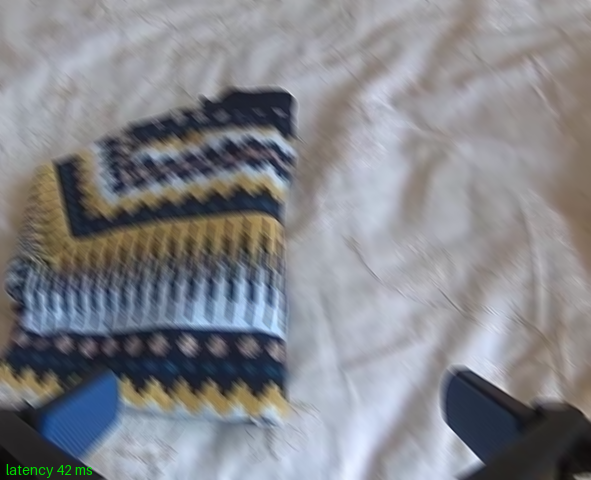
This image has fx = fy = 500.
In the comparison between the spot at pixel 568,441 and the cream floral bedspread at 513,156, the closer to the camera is the spot at pixel 568,441.
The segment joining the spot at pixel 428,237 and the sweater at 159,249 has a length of 19.6 centimetres.
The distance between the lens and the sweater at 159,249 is 33.5 centimetres.
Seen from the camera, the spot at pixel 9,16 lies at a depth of 71.7 centimetres.
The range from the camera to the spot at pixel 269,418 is 27.9 centimetres.
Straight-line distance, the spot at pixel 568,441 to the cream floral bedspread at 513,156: 37.3 centimetres.
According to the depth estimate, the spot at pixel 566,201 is 35.7 centimetres from the camera.
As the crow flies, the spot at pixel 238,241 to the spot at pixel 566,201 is 26.0 centimetres.
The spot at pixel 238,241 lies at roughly 33.3 centimetres from the camera.
